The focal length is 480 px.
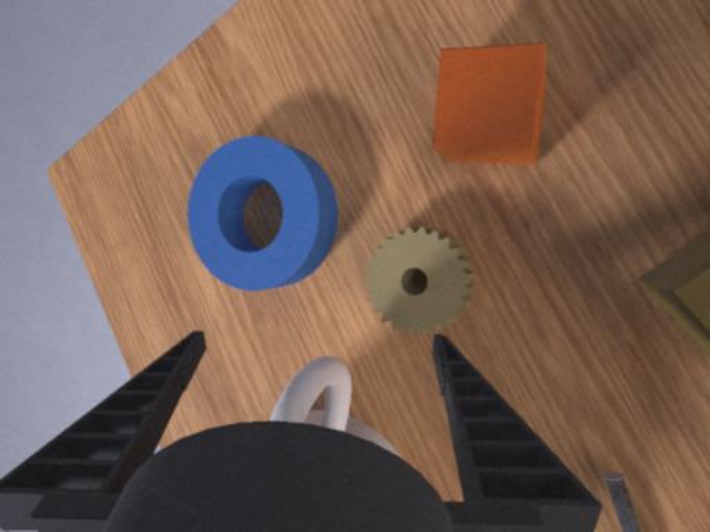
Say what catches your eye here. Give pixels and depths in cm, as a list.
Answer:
- gear (400, 284): 18.0 cm
- block (490, 103): 15.0 cm

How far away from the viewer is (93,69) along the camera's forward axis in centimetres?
123.3

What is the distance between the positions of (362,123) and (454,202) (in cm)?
5.1

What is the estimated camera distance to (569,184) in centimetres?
17.2

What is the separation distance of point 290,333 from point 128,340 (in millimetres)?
98

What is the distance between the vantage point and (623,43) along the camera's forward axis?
0.164 meters

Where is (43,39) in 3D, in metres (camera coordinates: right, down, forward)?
(-0.838, -0.611, 1.294)

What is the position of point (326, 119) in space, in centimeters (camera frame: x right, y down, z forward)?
(-1.2, -6.3, 20.6)

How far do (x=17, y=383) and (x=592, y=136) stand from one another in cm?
167.4

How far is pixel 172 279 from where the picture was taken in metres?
0.240

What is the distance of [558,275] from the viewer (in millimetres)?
175

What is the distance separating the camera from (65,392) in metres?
1.326

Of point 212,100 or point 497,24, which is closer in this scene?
point 497,24

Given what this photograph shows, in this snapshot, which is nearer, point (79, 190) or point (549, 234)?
point (549, 234)

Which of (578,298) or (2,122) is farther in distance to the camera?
(2,122)

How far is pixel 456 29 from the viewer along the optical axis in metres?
0.184

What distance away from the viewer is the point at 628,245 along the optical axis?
6.53 inches

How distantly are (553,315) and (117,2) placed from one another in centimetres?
138.9
